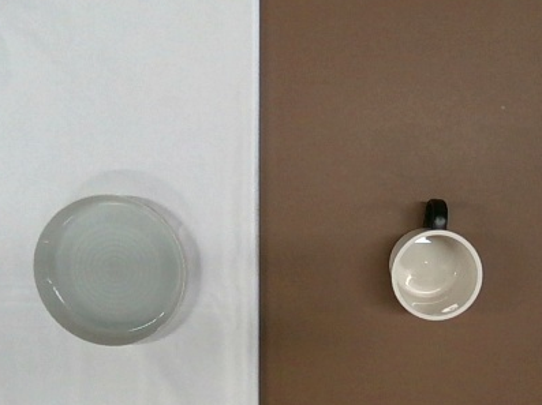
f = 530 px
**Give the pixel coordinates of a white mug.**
x=437, y=272

